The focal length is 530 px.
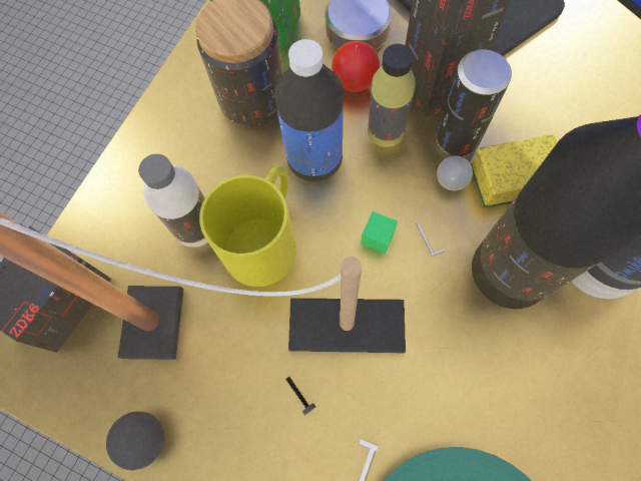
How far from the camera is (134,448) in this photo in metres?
0.496

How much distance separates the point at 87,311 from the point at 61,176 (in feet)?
3.609

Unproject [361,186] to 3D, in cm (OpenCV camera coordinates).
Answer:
(4.8, -6.4, 63.5)

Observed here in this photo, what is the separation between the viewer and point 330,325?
1.855 feet

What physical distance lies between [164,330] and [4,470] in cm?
103.2

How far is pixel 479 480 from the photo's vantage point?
51.5 cm

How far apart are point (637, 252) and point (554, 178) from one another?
15.9cm

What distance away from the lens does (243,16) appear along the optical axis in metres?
0.556

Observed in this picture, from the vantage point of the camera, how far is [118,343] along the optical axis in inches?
22.88

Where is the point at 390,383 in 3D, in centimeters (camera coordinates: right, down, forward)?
(7.3, 14.9, 55.8)

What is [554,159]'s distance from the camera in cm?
37.7

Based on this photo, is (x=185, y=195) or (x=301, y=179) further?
(x=301, y=179)

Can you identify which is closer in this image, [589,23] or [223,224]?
[223,224]

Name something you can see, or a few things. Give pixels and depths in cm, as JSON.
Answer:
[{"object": "can", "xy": [358, 22], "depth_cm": 67.2}, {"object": "bottle", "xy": [173, 198], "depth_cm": 51.0}, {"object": "ball", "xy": [135, 440], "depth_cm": 49.7}]

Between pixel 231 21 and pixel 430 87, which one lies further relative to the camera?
pixel 430 87

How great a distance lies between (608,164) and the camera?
33.8 centimetres

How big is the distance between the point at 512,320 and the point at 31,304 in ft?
1.609

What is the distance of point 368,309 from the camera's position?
1.869 feet
